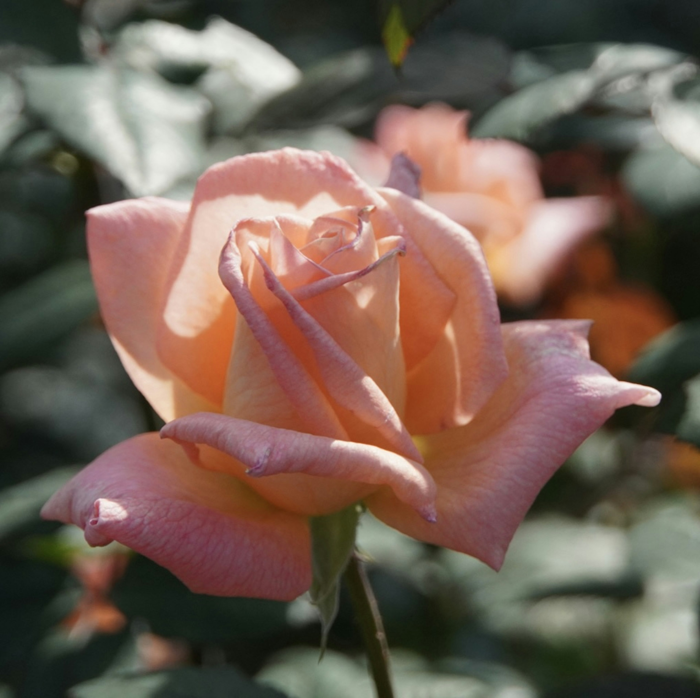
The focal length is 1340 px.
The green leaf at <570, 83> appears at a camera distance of 29.7 centimetres.
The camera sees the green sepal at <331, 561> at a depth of 22.0 centimetres.
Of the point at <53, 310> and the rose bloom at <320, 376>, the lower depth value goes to the rose bloom at <320, 376>.
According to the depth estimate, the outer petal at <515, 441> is 21.2 centimetres from the camera.
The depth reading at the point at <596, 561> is 40.8 centimetres.
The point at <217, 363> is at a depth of 23.1 centimetres.
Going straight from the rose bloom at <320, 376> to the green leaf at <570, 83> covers 11.9 centimetres.
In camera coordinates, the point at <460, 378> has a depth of 22.5 centimetres.
